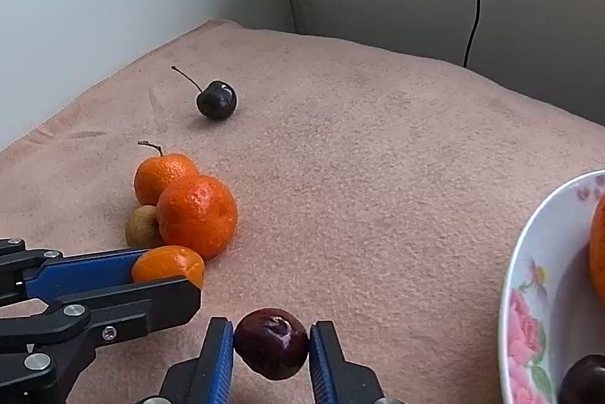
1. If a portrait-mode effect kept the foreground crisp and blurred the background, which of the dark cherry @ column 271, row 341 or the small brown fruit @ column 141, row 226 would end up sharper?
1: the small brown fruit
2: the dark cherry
2
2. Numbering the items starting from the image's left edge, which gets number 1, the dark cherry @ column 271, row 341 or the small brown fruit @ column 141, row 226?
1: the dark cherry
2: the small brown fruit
2
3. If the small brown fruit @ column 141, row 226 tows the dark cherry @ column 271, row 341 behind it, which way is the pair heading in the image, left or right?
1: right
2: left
2
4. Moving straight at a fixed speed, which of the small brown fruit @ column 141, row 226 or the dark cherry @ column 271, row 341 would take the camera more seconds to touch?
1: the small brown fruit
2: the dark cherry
1
